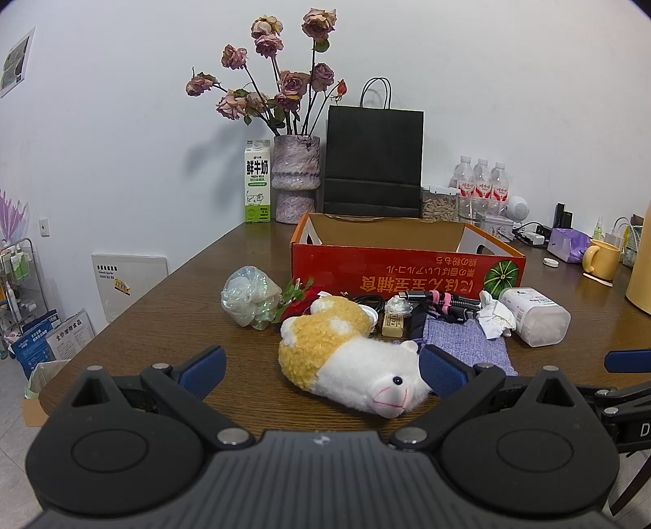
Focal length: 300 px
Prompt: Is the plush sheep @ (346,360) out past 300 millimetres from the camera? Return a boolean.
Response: False

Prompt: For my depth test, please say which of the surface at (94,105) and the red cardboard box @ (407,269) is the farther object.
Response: The surface at (94,105)

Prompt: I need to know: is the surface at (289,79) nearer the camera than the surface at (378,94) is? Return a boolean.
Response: True

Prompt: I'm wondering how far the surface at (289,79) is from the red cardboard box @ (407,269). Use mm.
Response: Approximately 521 millimetres

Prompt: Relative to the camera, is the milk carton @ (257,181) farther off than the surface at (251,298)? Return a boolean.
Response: True

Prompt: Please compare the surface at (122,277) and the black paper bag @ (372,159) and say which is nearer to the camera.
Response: The black paper bag @ (372,159)

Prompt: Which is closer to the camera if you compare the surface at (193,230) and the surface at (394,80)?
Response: The surface at (394,80)

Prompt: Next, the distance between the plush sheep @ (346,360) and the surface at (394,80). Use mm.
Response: Approximately 855 millimetres

